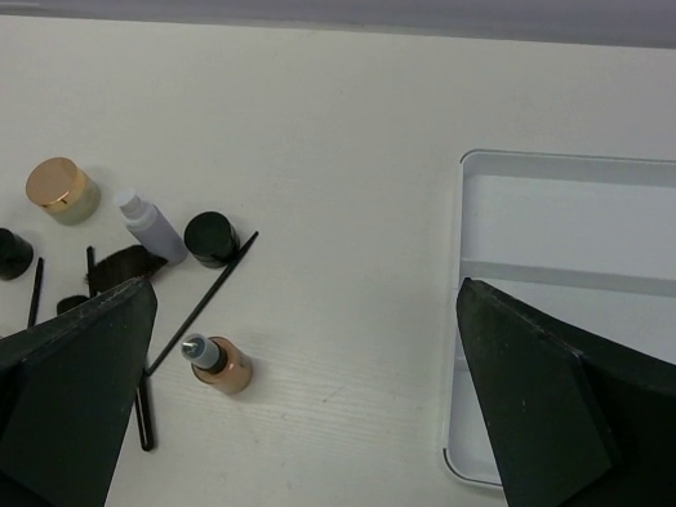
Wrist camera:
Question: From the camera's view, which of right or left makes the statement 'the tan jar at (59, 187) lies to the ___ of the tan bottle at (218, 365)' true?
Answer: left

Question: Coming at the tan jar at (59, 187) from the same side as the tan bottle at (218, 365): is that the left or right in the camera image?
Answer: right

